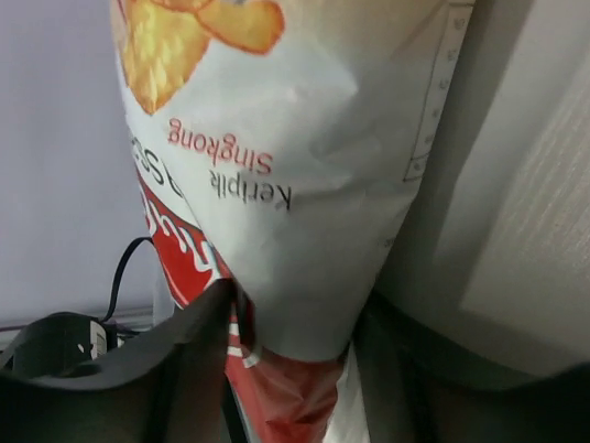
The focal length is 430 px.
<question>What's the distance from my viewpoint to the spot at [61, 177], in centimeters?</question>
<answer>approximately 53.7 centimeters</answer>
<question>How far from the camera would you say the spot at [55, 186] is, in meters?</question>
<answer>approximately 0.541 meters</answer>
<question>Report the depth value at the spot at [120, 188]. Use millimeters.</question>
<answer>approximately 575 millimeters</answer>
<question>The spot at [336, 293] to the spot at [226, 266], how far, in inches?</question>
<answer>approximately 1.3 inches</answer>
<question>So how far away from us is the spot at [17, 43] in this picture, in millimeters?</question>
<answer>approximately 441 millimeters</answer>
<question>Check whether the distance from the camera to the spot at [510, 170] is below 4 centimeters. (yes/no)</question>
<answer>no</answer>
